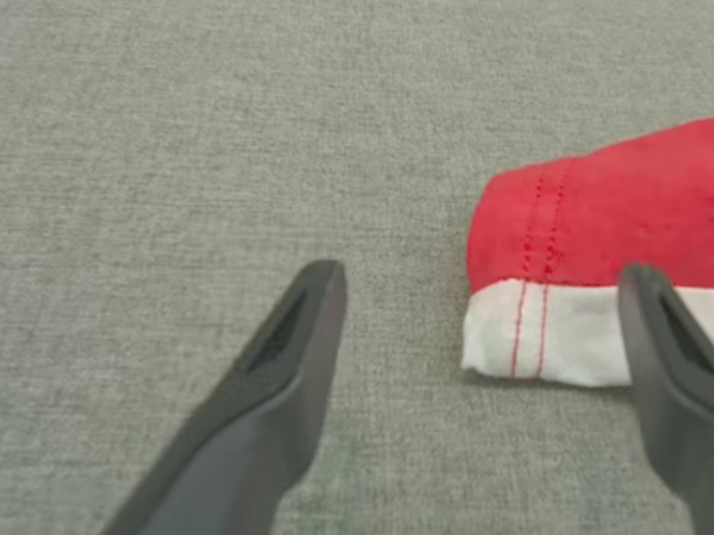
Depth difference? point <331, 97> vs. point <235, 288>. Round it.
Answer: 5 centimeters
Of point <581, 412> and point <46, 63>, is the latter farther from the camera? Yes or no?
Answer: yes
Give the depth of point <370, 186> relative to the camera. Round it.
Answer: 17 centimeters
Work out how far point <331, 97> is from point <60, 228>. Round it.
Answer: 8 centimeters
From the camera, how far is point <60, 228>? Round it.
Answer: 16 centimeters
